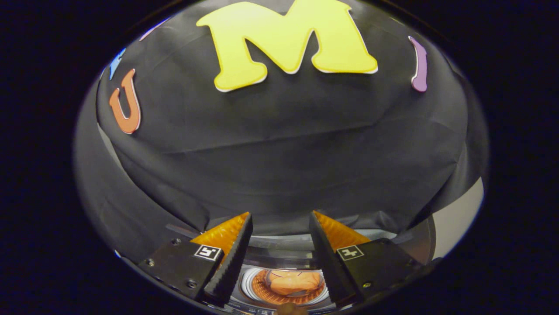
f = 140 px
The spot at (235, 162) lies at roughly 45 centimetres from the camera.
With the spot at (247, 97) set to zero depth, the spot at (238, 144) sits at 11 centimetres.
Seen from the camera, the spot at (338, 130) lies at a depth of 36 centimetres.
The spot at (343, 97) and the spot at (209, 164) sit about 49 centimetres from each other.
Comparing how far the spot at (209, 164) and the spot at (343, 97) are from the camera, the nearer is the spot at (343, 97).
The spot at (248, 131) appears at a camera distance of 36 centimetres.
